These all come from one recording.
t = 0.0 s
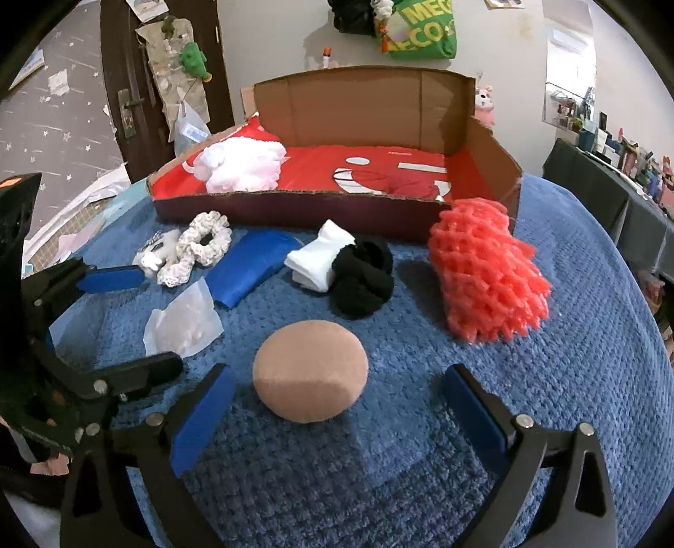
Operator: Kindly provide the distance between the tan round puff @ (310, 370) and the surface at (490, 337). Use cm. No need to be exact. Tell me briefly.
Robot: Roughly 9 centimetres.
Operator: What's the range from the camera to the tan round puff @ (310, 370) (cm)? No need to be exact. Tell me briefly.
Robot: Maybe 11 centimetres.
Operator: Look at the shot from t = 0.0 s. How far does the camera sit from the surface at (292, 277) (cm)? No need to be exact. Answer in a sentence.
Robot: It's 16 centimetres away.
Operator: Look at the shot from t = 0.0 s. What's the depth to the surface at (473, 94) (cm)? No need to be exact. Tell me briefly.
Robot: Approximately 23 centimetres.
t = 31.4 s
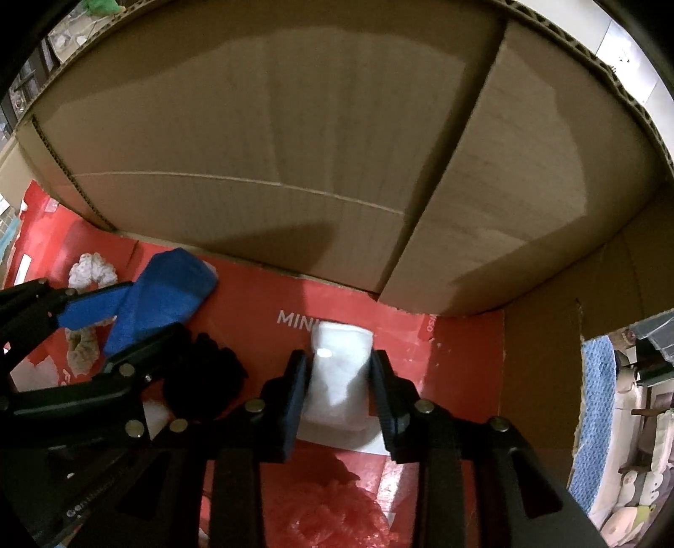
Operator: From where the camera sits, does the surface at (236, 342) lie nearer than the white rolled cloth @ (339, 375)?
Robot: no
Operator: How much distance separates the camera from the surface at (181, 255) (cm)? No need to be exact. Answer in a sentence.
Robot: It's 13 centimetres away.
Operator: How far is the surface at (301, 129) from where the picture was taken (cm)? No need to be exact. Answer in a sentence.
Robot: I'd say 6 centimetres.
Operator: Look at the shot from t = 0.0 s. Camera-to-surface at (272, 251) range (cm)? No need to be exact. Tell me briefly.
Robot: Approximately 18 centimetres.
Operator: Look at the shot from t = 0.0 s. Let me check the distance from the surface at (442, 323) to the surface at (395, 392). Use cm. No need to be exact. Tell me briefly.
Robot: ~5 centimetres
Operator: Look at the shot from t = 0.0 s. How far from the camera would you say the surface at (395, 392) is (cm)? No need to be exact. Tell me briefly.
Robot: Close to 11 centimetres.
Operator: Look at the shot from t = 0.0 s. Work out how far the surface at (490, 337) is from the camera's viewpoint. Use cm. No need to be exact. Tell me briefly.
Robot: Depth: 12 centimetres.
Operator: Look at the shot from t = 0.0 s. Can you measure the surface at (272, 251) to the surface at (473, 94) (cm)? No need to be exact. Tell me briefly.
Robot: 33 centimetres or so.
